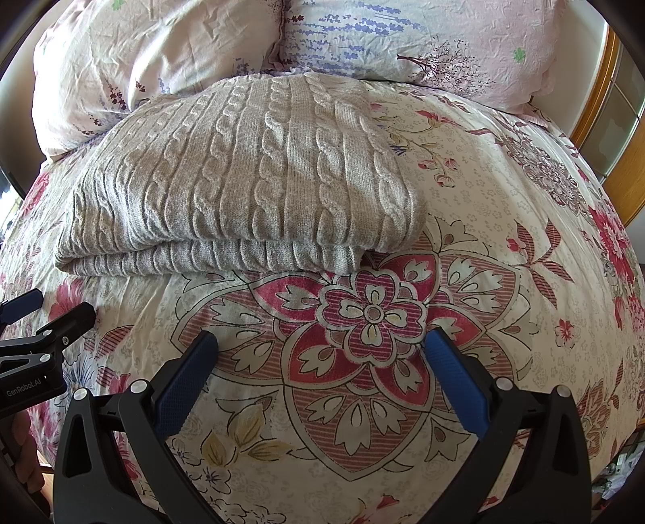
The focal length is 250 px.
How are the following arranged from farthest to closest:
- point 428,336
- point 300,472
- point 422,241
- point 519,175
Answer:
point 519,175, point 422,241, point 428,336, point 300,472

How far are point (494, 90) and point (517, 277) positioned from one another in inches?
11.23

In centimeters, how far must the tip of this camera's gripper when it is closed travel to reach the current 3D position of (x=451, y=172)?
15.3

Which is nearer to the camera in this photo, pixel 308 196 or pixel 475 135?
pixel 308 196

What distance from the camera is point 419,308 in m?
0.117

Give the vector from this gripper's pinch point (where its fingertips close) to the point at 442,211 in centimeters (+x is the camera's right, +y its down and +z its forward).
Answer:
(7.8, -7.0, 1.9)

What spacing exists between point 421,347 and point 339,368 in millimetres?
40

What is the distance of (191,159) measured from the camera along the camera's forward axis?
106mm

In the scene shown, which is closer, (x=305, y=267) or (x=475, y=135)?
(x=305, y=267)

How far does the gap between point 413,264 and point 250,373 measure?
0.099m

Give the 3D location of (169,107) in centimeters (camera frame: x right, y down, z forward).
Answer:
(-12.7, -12.9, 14.8)

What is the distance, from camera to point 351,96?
0.477ft

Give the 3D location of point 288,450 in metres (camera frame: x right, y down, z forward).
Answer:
(-0.014, 0.080, 0.083)

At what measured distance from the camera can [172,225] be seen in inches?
3.69

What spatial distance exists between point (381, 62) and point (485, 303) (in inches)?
11.31

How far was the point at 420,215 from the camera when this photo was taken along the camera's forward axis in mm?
100

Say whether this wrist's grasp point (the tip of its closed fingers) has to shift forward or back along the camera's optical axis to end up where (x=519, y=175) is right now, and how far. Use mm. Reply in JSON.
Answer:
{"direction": "forward", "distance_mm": 40}

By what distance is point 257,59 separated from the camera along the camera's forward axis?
0.707 feet

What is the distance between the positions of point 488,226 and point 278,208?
0.139 m

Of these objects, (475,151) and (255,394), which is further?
(475,151)

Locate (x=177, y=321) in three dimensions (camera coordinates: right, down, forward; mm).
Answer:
(-75, 31, 111)

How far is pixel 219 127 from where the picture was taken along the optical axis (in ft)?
0.381

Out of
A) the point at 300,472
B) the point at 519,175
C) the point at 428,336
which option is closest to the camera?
the point at 300,472

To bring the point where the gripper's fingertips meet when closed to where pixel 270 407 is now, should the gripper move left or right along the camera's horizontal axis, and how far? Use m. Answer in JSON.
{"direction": "left", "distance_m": 0.024}

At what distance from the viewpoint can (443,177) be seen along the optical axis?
6.53 inches

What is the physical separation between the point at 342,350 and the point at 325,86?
0.177 m

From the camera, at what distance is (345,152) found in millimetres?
111
